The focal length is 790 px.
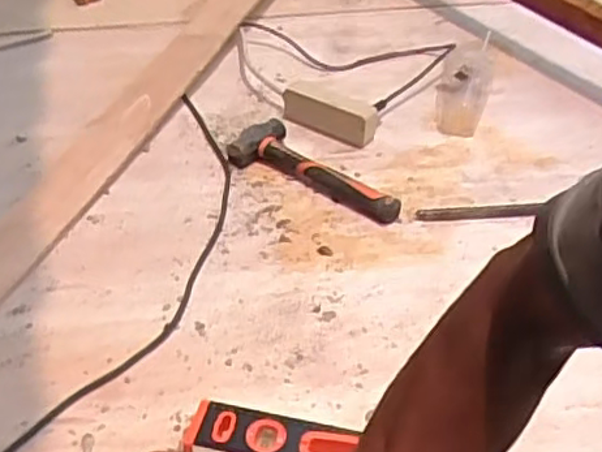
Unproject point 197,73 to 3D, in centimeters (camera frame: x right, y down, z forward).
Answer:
(-16.8, -24.7, 126.9)

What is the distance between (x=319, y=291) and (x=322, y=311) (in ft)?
0.11

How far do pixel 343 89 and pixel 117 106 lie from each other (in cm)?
36.3

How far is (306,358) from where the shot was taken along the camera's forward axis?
90.8 cm

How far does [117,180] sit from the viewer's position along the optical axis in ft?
3.59

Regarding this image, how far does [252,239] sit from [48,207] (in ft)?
0.91

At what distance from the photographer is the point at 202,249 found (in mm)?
1030

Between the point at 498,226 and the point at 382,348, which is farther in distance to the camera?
the point at 498,226

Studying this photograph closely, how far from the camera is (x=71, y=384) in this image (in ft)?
2.83

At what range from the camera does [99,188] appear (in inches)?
42.92

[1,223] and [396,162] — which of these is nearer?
[1,223]

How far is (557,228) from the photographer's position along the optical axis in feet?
1.35

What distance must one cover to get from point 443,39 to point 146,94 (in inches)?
23.08

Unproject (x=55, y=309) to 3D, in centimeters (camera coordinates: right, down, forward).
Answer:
(-29.2, 9.9, 93.3)

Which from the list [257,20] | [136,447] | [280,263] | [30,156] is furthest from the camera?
[257,20]

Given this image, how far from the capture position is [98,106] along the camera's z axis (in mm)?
1225

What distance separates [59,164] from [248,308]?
384 millimetres

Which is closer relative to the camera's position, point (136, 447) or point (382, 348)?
point (136, 447)

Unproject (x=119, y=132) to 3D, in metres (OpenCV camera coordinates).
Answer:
(-0.270, -0.139, 1.167)

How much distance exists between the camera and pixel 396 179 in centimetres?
116.8

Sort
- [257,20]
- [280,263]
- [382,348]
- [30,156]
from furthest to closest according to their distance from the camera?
[257,20]
[30,156]
[280,263]
[382,348]

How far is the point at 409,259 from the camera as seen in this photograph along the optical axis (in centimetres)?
104.6

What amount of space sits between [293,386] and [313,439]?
9.0cm
